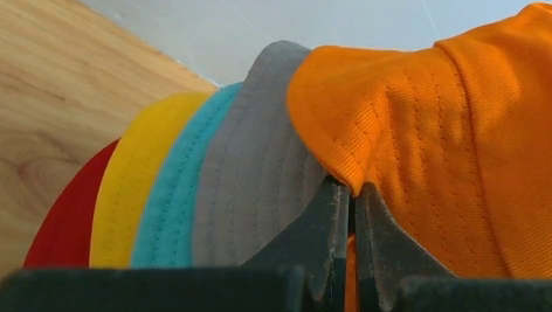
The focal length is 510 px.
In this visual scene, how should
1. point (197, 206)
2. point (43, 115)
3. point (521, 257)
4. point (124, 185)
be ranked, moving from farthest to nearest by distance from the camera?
point (43, 115), point (124, 185), point (197, 206), point (521, 257)

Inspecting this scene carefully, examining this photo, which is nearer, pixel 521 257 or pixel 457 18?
pixel 521 257

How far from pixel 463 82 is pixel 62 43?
0.31 m

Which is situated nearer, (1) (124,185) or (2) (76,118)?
(1) (124,185)

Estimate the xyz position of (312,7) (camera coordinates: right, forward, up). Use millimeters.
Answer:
(35, 465, 139)

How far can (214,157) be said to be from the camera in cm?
14.4

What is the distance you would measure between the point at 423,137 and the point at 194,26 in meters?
0.36

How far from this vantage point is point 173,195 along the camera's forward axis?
0.15m

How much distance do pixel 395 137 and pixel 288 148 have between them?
0.03 metres

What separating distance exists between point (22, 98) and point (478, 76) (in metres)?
0.28

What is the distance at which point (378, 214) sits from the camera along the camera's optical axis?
0.11m

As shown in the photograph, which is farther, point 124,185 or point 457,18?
point 457,18

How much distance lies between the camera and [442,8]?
50.8cm

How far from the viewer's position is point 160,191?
149 mm

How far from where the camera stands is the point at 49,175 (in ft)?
1.03

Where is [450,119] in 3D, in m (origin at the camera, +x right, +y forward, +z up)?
(0.048, 0.132, 0.010)

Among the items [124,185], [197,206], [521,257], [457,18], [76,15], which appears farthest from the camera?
[457,18]

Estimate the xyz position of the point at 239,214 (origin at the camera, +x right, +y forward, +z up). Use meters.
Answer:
(-0.009, 0.135, -0.015)

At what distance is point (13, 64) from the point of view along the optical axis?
32.3cm

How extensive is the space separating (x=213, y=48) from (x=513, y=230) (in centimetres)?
40.6

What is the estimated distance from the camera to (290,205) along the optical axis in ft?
0.43

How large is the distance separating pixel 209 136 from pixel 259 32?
1.134 feet

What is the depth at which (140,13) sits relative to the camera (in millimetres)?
427
